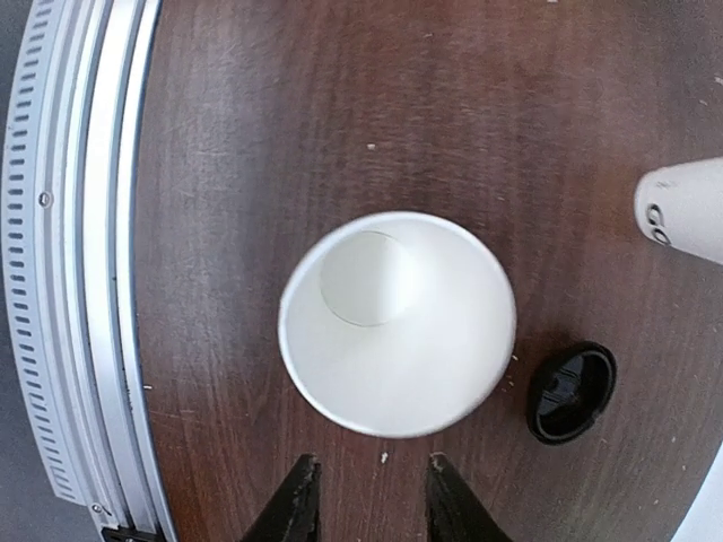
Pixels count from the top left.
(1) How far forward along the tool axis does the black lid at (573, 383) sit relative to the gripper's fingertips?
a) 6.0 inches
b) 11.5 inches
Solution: a
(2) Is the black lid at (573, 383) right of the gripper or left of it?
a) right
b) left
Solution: a
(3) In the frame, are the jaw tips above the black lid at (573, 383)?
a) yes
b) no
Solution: b
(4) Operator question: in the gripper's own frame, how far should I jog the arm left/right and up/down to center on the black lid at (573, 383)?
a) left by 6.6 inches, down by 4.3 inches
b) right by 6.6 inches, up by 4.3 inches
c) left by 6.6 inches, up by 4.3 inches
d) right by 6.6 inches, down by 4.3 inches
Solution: d
